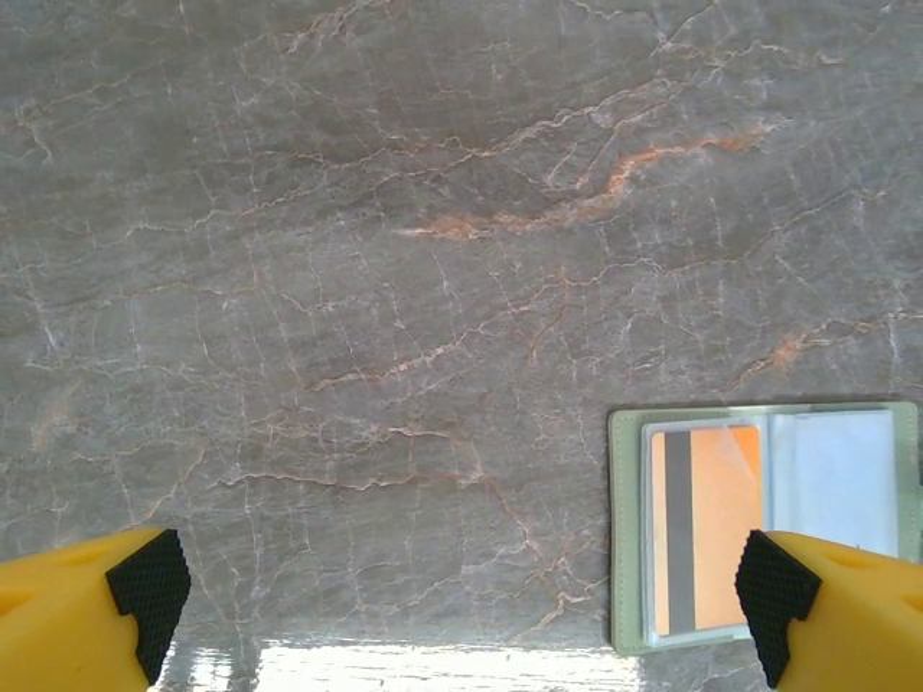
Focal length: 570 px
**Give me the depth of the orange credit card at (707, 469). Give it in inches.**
It's 9.6 inches away.

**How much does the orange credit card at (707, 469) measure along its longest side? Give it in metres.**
About 0.087 metres.

